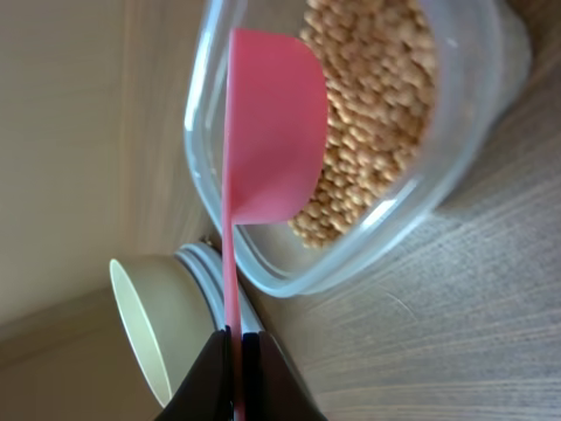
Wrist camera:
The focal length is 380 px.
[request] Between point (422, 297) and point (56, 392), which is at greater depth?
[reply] Point (56, 392).
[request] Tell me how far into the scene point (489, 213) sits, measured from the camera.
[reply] 6.6 inches.
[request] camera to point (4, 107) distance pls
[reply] 17.7 inches.
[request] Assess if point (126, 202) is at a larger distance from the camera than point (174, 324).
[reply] Yes.
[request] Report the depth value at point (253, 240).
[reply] 8.3 inches.
